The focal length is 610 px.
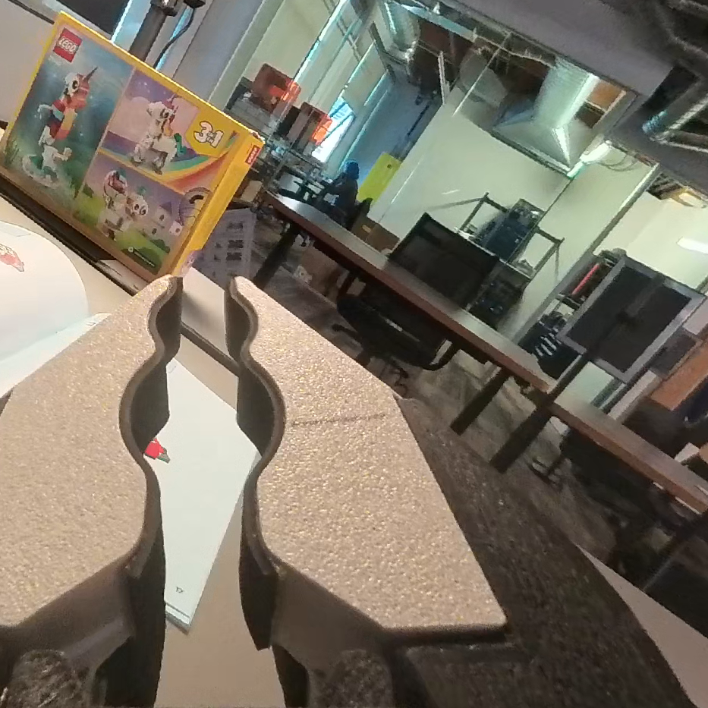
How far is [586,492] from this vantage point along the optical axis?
492.0 cm

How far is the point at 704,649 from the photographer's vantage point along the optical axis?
54.6 centimetres

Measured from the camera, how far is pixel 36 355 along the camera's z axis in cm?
26.8

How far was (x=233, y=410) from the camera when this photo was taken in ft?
1.198

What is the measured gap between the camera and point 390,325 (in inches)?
118.04

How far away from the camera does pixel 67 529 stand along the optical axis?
0.226ft

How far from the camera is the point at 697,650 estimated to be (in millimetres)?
538
